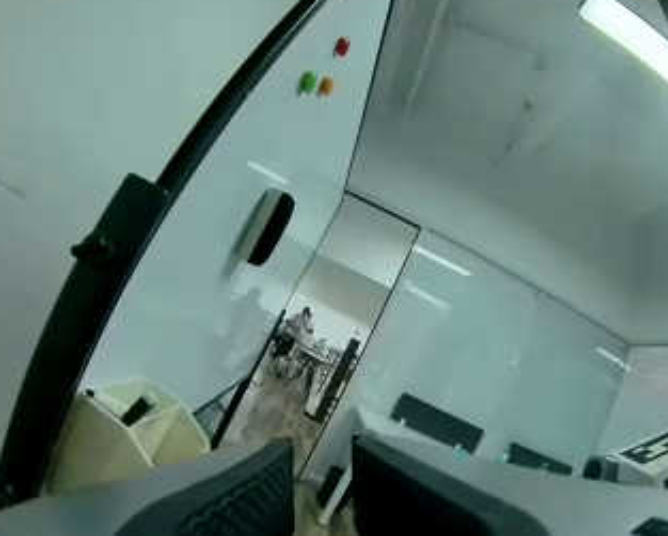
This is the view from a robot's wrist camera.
The camera sees pixel column 357, row 319 at a depth of 282 centimeters.
The estimated depth of pixel column 299, row 490 from the camera is 210 centimeters.
The distance of pixel column 299, row 490 from pixel column 301, row 317 is about 150 centimeters.
The distance from pixel column 293, row 426 to pixel column 479, row 22 is 390 centimeters.
